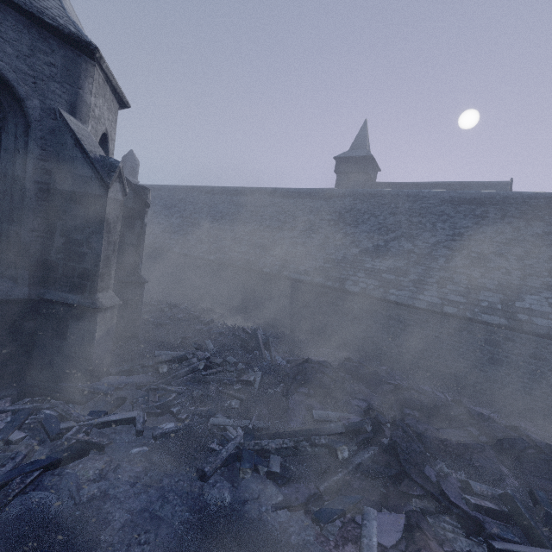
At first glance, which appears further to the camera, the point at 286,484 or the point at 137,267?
the point at 137,267

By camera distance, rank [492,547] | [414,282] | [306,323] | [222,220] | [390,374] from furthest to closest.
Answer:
[222,220]
[306,323]
[414,282]
[390,374]
[492,547]

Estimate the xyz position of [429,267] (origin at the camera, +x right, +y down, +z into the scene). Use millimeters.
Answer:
(6763, -360, 12125)

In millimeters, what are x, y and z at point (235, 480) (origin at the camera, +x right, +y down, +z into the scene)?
(-720, 3601, 4852)

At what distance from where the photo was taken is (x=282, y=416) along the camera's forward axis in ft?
22.2

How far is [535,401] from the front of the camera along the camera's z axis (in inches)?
360

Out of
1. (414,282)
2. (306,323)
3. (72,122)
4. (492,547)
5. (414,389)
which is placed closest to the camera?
(492,547)

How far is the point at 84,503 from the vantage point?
4012mm

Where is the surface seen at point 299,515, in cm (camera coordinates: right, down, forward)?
(38, 379, 438)

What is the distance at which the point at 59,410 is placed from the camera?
5578mm

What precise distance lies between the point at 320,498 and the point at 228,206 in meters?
20.7

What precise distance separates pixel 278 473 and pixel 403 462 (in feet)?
7.70

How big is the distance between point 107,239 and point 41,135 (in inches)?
90.0

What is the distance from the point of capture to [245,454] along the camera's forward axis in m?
5.23

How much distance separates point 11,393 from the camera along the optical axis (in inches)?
229

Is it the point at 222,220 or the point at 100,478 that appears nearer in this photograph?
the point at 100,478

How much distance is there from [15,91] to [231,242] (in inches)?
512

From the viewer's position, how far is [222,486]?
4.66m

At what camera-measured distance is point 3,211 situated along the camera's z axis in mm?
5414

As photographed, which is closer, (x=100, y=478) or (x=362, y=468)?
(x=100, y=478)

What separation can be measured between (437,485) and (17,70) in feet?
34.6

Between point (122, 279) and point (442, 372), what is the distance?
11.9m

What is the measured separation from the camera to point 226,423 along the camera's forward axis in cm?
602
